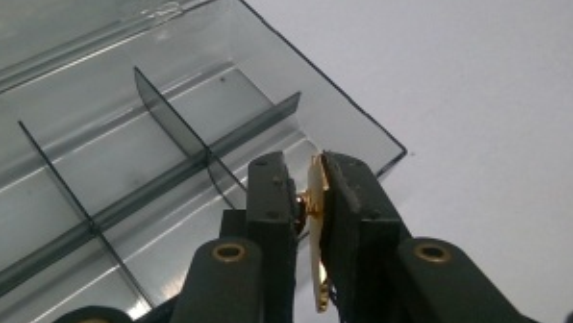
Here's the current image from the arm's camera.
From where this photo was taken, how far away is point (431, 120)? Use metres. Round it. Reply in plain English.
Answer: Somewhere near 0.26 m.
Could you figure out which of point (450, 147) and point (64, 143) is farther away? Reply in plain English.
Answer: I think point (450, 147).
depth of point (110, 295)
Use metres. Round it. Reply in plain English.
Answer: 0.17 m, roughly.
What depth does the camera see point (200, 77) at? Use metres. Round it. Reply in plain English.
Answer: Around 0.24 m.
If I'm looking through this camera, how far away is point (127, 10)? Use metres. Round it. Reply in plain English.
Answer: About 0.20 m.
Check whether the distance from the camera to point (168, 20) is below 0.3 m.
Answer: yep
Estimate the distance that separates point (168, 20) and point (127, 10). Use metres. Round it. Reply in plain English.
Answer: Around 0.02 m, point to point.
